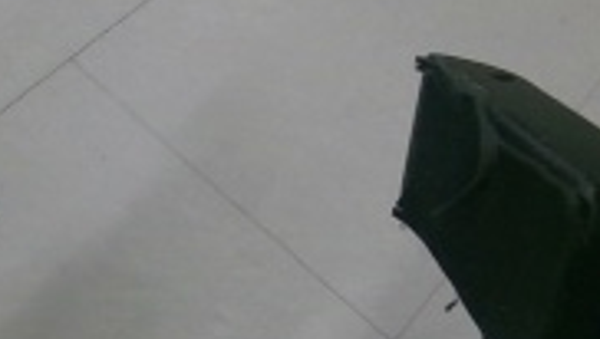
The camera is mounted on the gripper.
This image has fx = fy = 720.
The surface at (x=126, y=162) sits 6 inches from the camera.
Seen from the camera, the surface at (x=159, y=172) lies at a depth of 6 inches.
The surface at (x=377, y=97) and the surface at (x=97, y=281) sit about 3 inches from each other.
